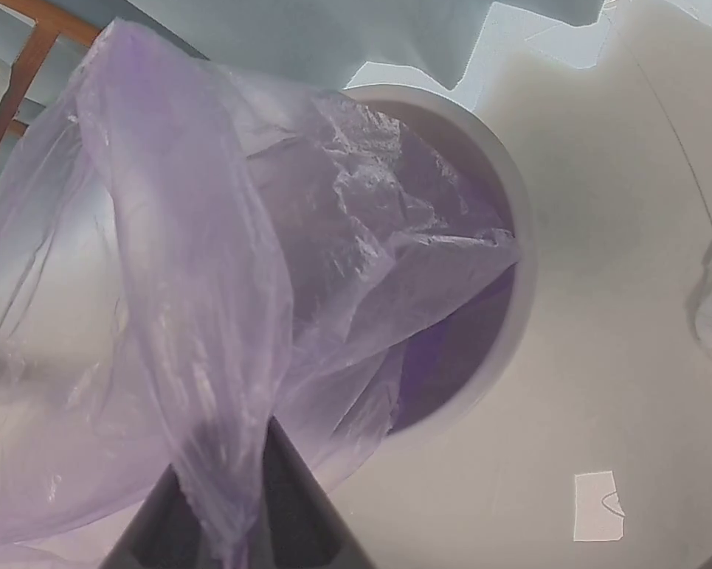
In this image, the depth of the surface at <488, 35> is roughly 455 mm.
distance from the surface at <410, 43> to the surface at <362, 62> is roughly 124 mm
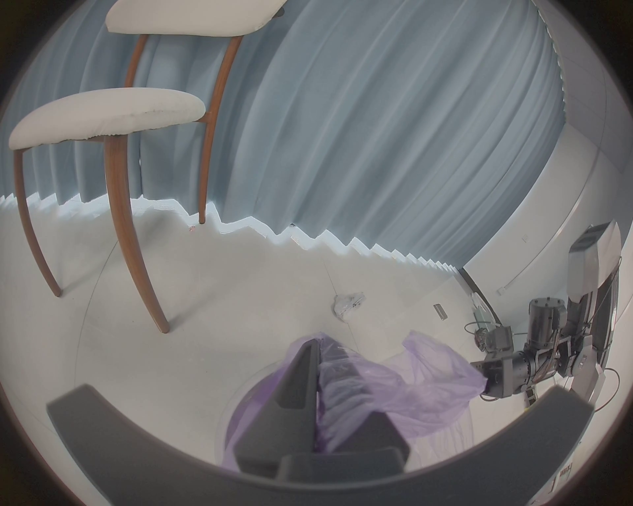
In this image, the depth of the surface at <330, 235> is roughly 904 mm.
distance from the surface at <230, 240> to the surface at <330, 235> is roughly 504 mm
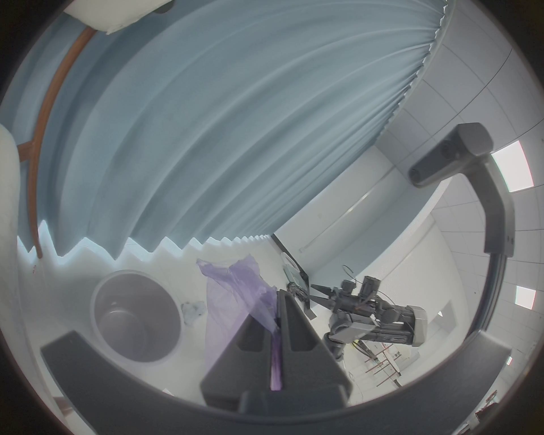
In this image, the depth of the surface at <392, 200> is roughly 2129 mm.
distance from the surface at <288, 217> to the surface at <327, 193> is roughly 833 mm
